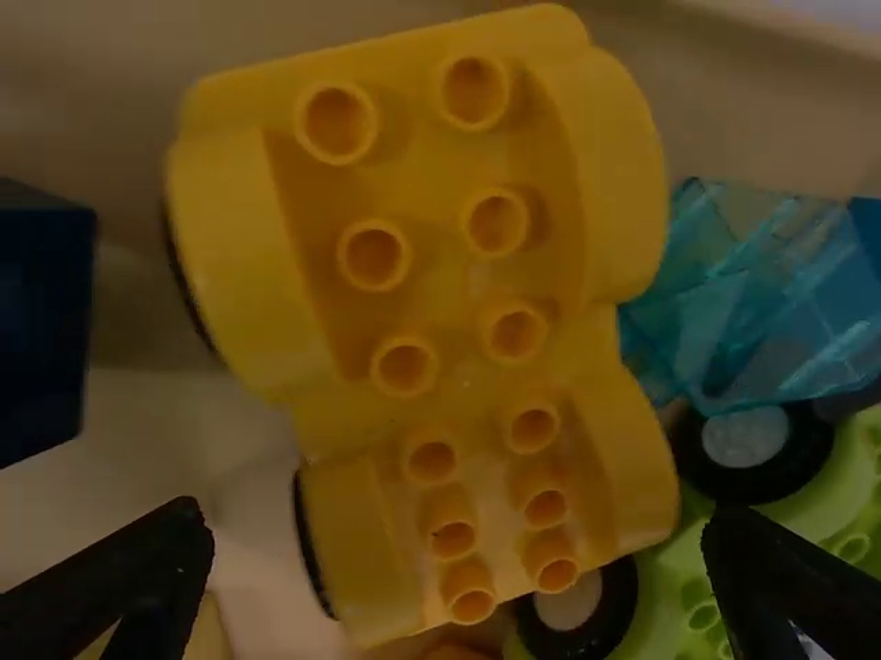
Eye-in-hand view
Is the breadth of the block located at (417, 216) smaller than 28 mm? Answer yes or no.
no
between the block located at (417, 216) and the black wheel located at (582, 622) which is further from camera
the black wheel
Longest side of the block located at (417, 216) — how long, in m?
0.091 m
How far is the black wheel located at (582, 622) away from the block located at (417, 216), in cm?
8.8 cm
